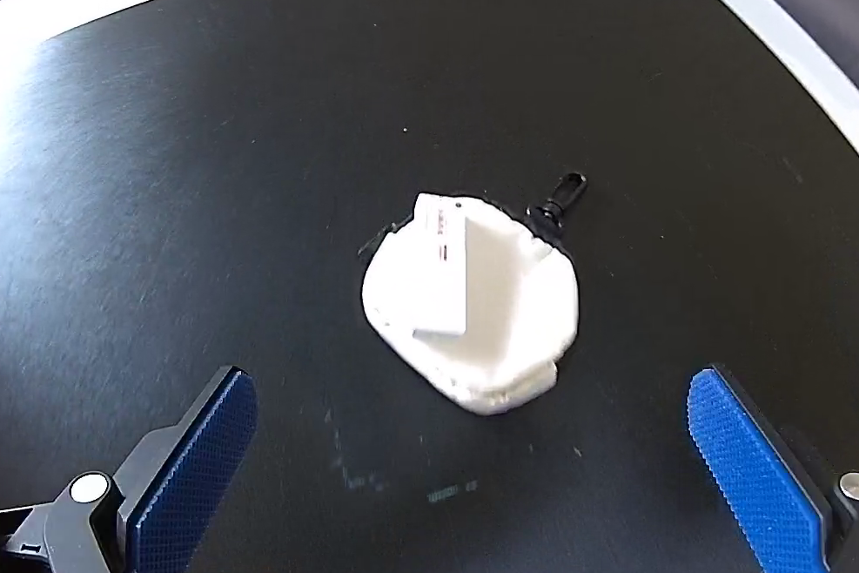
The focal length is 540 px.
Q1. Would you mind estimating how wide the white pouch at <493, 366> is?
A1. 8.1 centimetres

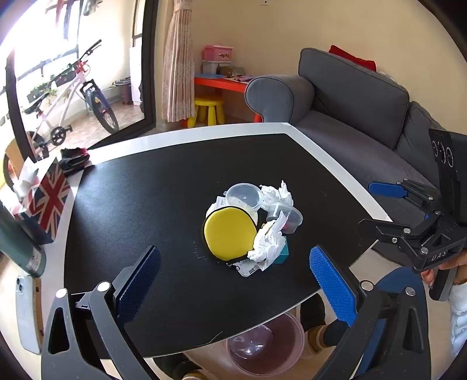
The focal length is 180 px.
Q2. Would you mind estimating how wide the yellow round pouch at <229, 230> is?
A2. 7.0 centimetres

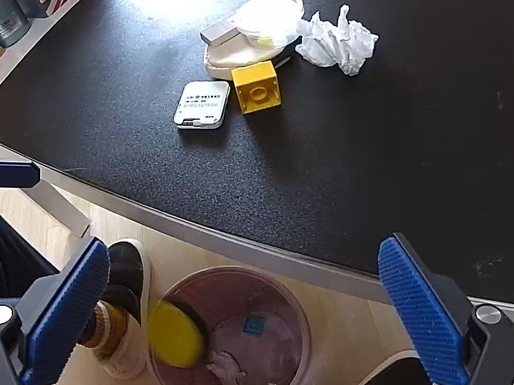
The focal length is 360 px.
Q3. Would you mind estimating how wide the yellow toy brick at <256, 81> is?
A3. 3.1 centimetres

